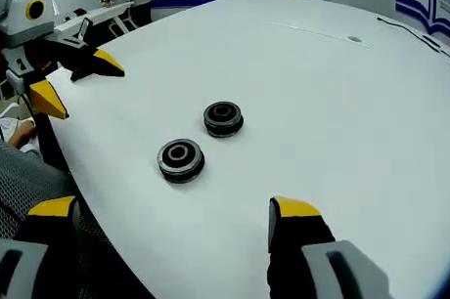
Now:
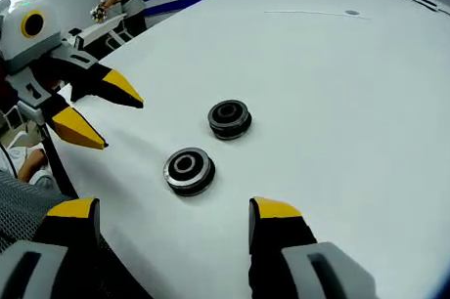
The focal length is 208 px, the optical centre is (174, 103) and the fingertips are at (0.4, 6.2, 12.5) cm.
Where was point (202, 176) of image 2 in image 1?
[192, 166]
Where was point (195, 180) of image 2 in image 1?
[185, 168]
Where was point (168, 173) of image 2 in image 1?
[162, 159]
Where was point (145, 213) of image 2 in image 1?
[135, 192]
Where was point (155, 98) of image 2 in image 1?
[149, 88]
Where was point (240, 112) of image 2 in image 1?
[233, 114]
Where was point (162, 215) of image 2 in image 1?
[152, 196]
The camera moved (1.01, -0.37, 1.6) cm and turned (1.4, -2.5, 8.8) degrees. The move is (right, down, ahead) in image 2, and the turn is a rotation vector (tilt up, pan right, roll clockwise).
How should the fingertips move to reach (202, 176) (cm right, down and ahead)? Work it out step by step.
Match in image 1: (192, 166)
Lens distortion: small
With the camera's turn undone = (192, 166) rotated by (-1.4, 2.5, -8.8) degrees = (211, 168)
Parallax in x = 211 - 202 = 9 px, too small to triangulate
Depth by eye: about 15.6 cm
Right of the camera: about 2.2 cm
Down from the camera: about 5.8 cm
Offset = (right, down, depth) - fingertips = (2.2, 5.8, 15.6) - (0.4, 6.2, 12.5) = (1.8, -0.4, 3.1) cm
Between the fingers? no
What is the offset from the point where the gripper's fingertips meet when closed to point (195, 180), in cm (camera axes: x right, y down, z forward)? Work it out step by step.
Match in image 1: (185, 168)
Lens distortion: small
With the camera's turn undone = (185, 168) rotated by (-1.4, 2.5, -8.8) degrees = (205, 171)
Parallax in x = 205 - 195 = 10 px
Pixels from centre = 205 - 174 = 31 px
Depth = (focal length * move right - pixels from centre * move ahead) / parallax = (208 * 1.01 - 31 * 1.6) / 10 = (210.08 - 49.6) / 10 = 160.48 / 10 = 16.0 cm
Right of the camera: about 1.7 cm
Down from the camera: about 6.2 cm
Offset = (right, down, depth) - fingertips = (1.7, 6.2, 16.0) - (0.4, 6.2, 12.5) = (1.3, 0.0, 3.5) cm
Between the fingers? no
